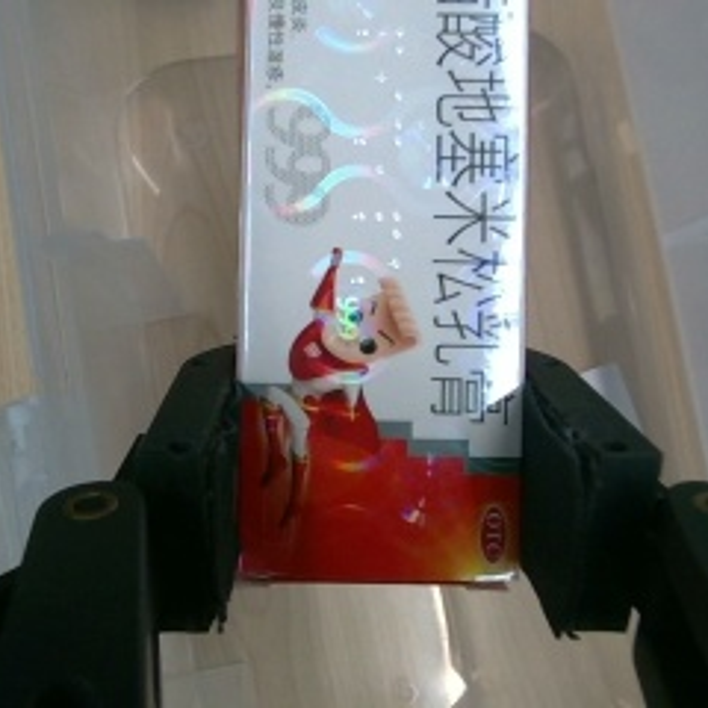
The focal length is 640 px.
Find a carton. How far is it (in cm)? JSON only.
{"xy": [379, 222], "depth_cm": 8.9}
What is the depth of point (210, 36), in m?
0.238
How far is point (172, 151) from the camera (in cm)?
23.1
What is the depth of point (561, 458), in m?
0.077
